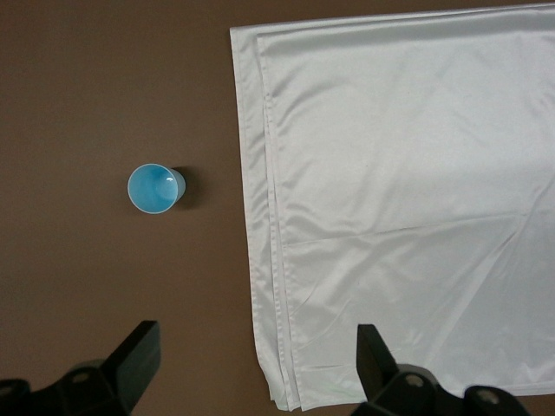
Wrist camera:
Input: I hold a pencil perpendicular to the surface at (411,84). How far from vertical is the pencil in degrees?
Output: 1°
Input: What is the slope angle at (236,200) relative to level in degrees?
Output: 0°
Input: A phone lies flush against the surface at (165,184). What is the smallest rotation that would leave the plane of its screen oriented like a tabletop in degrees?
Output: 3°
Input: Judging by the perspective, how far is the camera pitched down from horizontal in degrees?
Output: 83°
